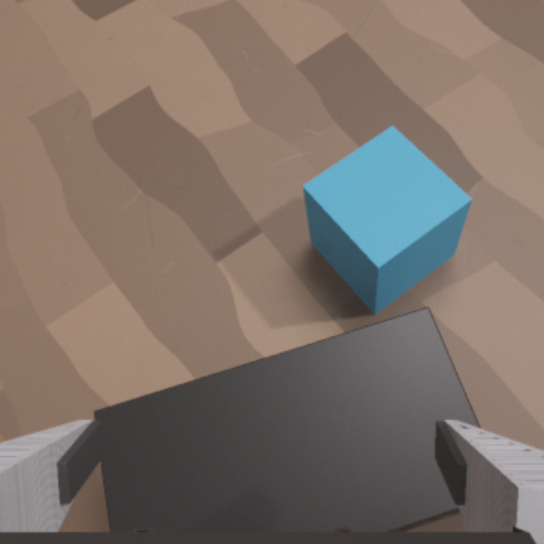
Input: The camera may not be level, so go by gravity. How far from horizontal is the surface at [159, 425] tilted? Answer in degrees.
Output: 0
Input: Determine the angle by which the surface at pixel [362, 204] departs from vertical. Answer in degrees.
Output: 90
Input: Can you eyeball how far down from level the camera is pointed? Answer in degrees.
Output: 63
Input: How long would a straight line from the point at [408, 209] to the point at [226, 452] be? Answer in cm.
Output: 12.5
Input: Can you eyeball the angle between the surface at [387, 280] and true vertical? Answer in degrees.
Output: 0
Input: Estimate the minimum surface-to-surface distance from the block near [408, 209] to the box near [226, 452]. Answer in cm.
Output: 2.1
